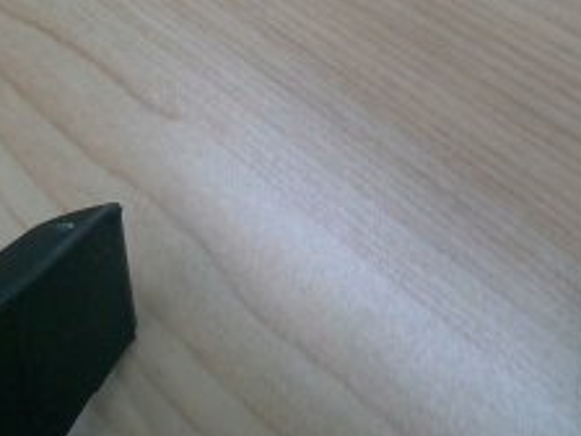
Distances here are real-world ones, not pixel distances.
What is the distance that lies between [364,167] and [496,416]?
0.049m

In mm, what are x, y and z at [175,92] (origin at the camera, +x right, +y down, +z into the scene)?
(-24, -26, 119)

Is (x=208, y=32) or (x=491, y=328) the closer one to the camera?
(x=491, y=328)

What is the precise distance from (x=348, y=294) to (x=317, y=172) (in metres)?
0.025

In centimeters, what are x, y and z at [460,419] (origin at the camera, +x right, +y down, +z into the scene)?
(2.7, 3.2, 8.8)

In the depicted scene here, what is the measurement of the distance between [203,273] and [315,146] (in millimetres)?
32

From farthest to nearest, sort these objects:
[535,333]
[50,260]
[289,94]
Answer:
[289,94]
[535,333]
[50,260]

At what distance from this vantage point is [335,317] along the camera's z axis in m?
0.096

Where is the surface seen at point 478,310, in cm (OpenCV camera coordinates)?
(3.2, 1.6, 9.4)

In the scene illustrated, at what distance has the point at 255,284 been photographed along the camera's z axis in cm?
10.0

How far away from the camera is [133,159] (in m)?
0.114

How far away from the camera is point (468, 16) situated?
120mm

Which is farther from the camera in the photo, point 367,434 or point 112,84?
point 112,84

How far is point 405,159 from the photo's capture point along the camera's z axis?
4.23 inches

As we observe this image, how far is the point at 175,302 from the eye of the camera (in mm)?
101

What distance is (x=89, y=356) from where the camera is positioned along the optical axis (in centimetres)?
7.7

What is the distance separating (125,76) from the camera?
12.2 cm

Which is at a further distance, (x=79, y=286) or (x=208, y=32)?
(x=208, y=32)

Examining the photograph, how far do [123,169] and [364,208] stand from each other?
4.7 centimetres

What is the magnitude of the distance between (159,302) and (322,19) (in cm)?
7.0

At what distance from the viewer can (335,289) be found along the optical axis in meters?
0.098

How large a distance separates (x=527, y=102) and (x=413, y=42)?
0.028m

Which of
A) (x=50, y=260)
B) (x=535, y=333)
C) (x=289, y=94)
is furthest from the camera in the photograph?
(x=289, y=94)
